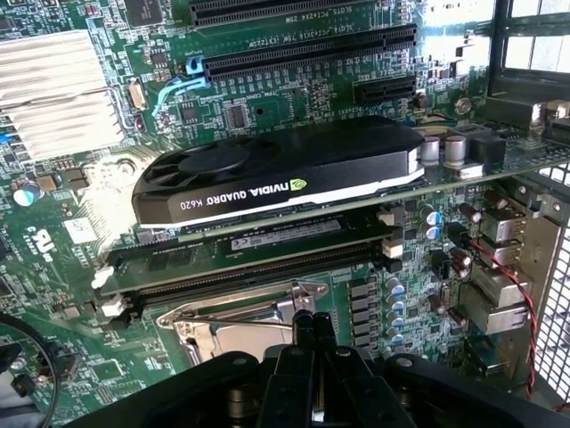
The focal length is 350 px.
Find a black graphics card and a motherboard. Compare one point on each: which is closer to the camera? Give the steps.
Black graphics card: at (335, 160), depth ≈ 10.1 cm
Motherboard: at (113, 85), depth ≈ 14.5 cm
Comparison: 10.1 < 14.5
Closer: black graphics card
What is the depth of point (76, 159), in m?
0.16
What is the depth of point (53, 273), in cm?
18.0
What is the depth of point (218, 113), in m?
0.16
